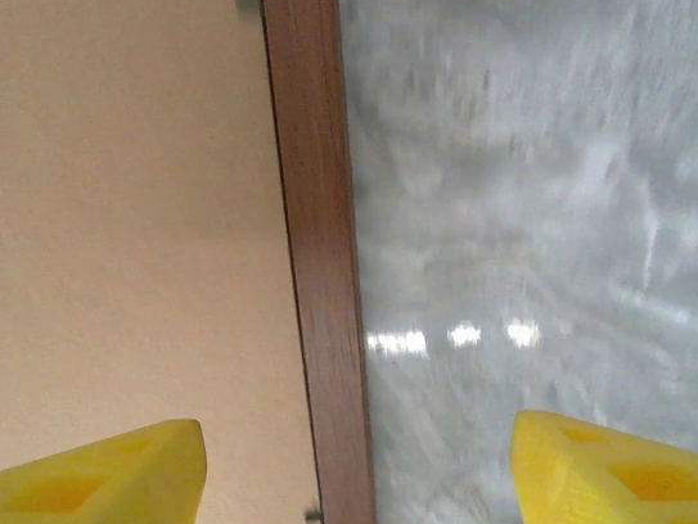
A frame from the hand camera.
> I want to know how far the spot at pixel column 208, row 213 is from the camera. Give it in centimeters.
Looks like 13.8 cm.
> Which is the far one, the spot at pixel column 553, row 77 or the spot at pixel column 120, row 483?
The farther one is the spot at pixel column 553, row 77.
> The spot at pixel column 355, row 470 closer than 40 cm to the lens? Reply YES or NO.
YES
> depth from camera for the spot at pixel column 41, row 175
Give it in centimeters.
Depth: 13.6 cm.
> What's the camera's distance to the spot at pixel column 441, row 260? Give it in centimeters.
The spot at pixel column 441, row 260 sits about 14.0 cm away.
